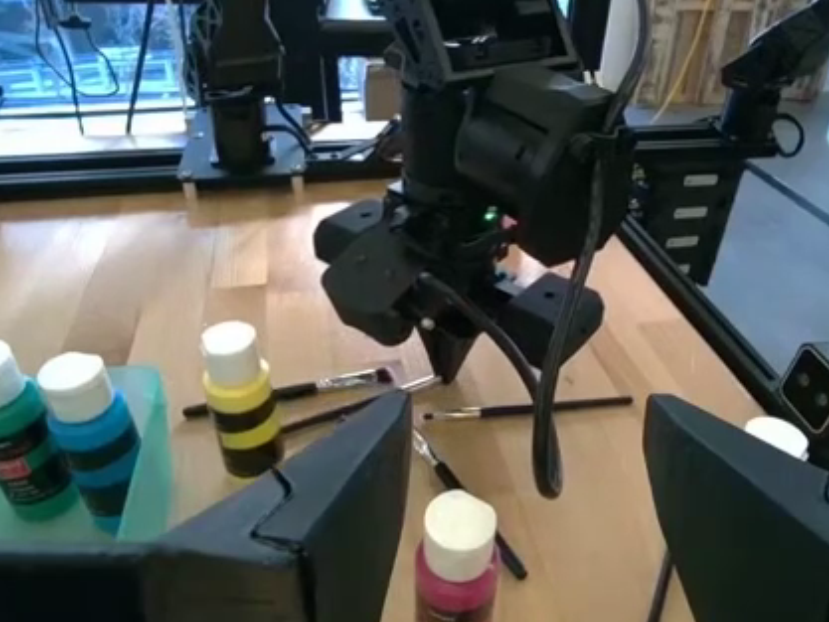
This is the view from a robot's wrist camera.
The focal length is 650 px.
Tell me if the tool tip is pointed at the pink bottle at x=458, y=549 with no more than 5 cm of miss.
No.
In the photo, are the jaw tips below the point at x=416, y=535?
No.
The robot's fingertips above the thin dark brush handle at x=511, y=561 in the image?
Yes.
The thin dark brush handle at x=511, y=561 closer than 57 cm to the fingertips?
Yes.
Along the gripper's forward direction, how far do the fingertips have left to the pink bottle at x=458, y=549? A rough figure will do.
About 9 cm, forward only.
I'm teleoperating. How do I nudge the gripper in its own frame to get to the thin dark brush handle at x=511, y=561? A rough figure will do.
It's 1 cm to the right, 18 cm down and 17 cm forward.
